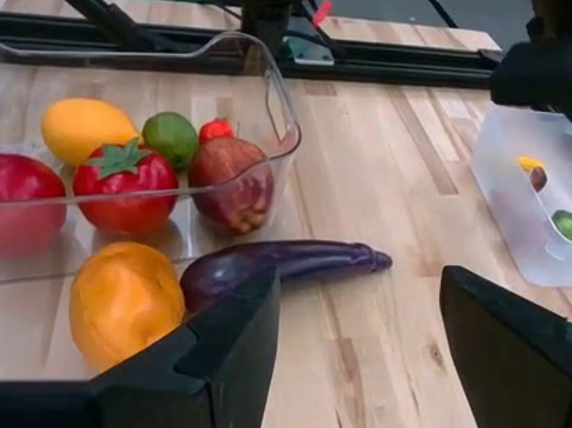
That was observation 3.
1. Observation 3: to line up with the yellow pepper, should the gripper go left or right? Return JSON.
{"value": "left"}
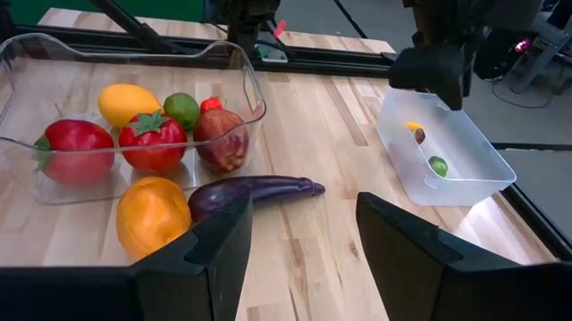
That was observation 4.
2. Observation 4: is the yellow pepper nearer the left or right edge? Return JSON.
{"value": "left"}
